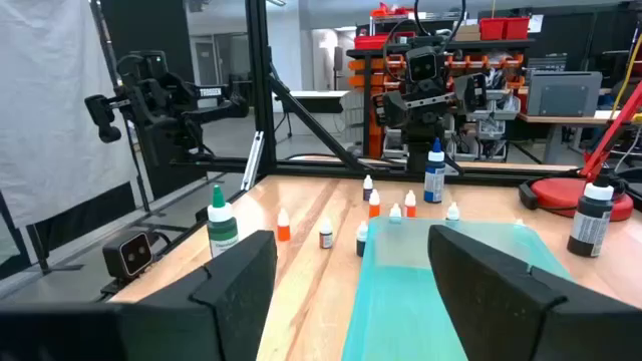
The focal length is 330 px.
Suppose a pointer is wrongly resting on the white cap at (453, 211) instead of the small dark bottle at (592, 219). To fix it, should it slide right or left in the picture?
Right.
Would lifting the white cap at (453, 211) straight up in the picture leave it on the left side of the image?
No.
Reading the scene right to left like a line of text, which comes first, the small orange bottle at (375, 202) or the small dark bottle at (592, 219)?
The small dark bottle.
